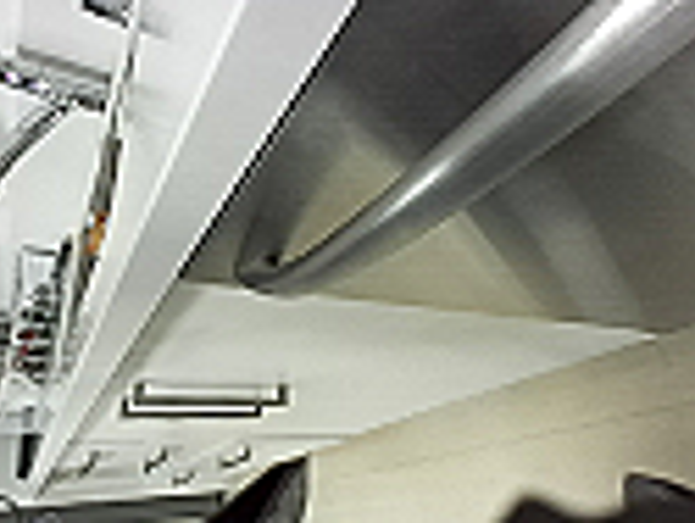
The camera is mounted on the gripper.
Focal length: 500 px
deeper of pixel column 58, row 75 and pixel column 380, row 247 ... pixel column 58, row 75
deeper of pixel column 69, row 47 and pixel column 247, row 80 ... pixel column 69, row 47
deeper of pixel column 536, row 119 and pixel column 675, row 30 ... pixel column 536, row 119
